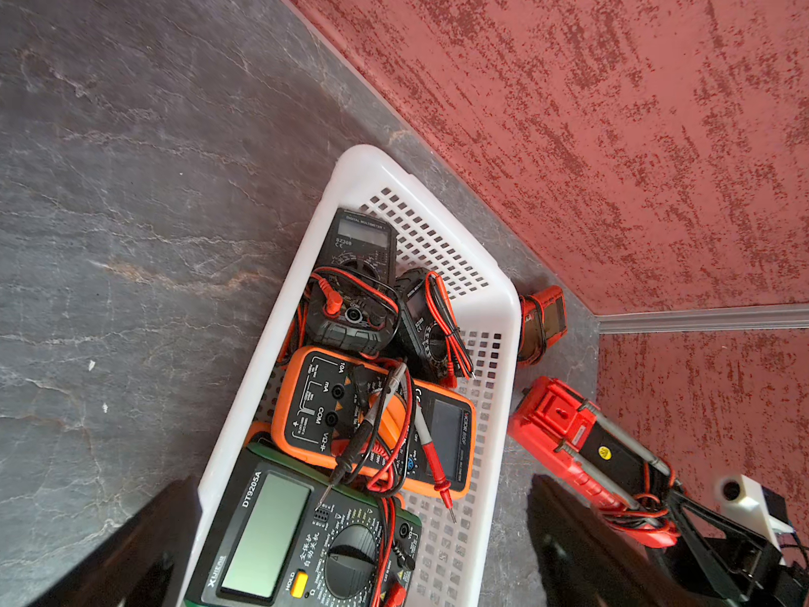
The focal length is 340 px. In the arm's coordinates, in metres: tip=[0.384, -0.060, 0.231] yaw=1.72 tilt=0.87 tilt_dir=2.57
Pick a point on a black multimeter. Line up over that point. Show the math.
Black multimeter: pixel (284, 553)
Going straight down, the gripper lands at: (229, 427)
Offset right in the picture ≈ 0.046 m
Offset up in the picture ≈ -0.083 m
Picture right, in the arm's axes = (cos(yaw), sin(yaw)) = (cos(1.72), sin(1.72)) = (-0.149, 0.989)
Picture up, in the arm's axes = (-sin(yaw), cos(yaw)) = (-0.989, -0.149)
Move = offset right × picture right + offset up × picture up = 0.046 × (-0.149, 0.989) + (-0.083) × (-0.989, -0.149) = (0.075, 0.058) m
Goal = tip + move = (0.384, -0.060) + (0.075, 0.058) = (0.459, -0.002) m
Length of the move = √(0.075² + 0.058²) = 0.095 m
Lined up before moving (within 0.02 m)? 0.095 ≥ 0.02, so no
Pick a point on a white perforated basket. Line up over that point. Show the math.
White perforated basket: pixel (372, 186)
Going straight down, the gripper lands at: (229, 427)
Offset right in the picture ≈ 0.113 m
Offset up in the picture ≈ 0.167 m
Picture right, in the arm's axes = (cos(yaw), sin(yaw)) = (cos(1.72), sin(1.72)) = (-0.149, 0.989)
Picture up, in the arm's axes = (-sin(yaw), cos(yaw)) = (-0.989, -0.149)
Move = offset right × picture right + offset up × picture up = 0.113 × (-0.149, 0.989) + 0.167 × (-0.989, -0.149) = (-0.182, 0.087) m
Goal = tip + move = (0.384, -0.060) + (-0.182, 0.087) = (0.202, 0.027) m
Length of the move = √((-0.182)² + 0.087²) = 0.202 m
Lined up before moving (within 0.02 m)? 0.202 ≥ 0.02, so no
